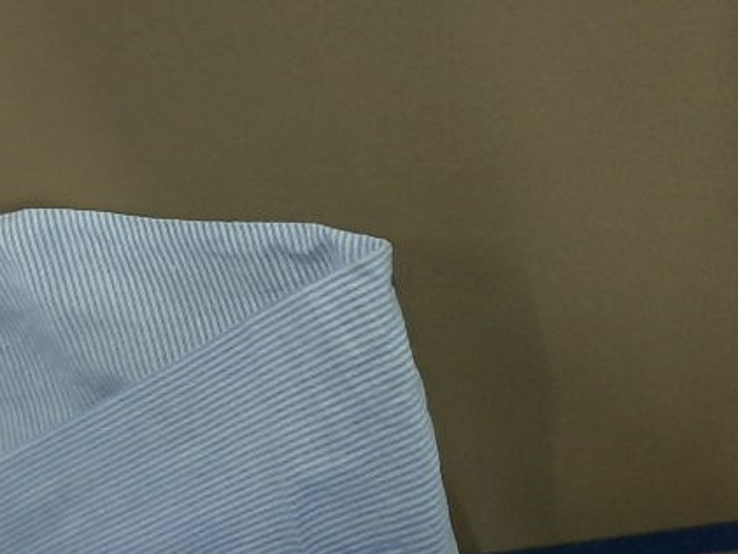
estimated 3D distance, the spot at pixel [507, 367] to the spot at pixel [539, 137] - 74 mm.
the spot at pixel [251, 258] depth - 258 mm.
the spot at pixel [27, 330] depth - 281 mm.
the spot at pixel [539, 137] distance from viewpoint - 253 mm.
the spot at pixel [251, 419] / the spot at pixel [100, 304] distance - 65 mm.
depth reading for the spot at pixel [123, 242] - 267 mm.
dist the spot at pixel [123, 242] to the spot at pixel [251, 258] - 46 mm.
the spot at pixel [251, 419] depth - 268 mm.
